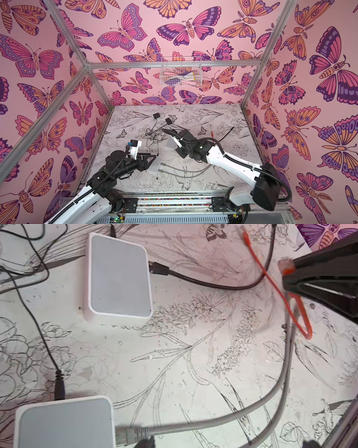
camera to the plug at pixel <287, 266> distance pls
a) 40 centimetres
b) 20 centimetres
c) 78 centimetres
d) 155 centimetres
b

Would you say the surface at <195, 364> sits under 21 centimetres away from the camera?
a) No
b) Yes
a

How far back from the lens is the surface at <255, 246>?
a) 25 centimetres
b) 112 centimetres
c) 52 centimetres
c

